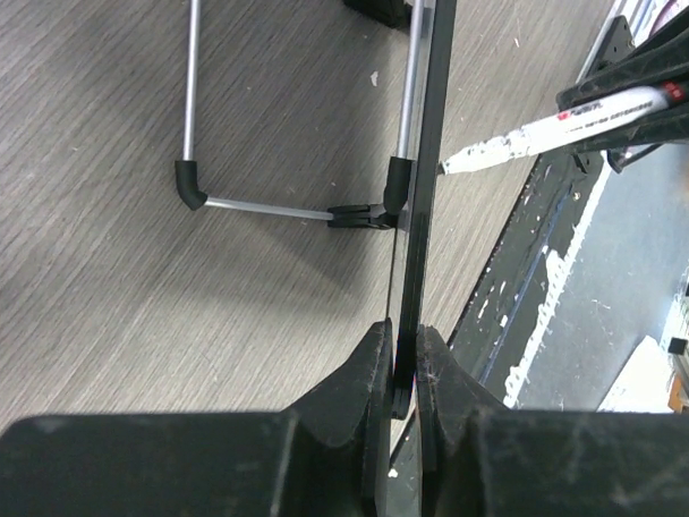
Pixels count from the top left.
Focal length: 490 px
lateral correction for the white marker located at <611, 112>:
Right.
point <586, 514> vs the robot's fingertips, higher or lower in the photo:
Lower.
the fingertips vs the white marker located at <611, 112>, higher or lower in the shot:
Lower.
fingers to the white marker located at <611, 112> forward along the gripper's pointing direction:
0.059 m.
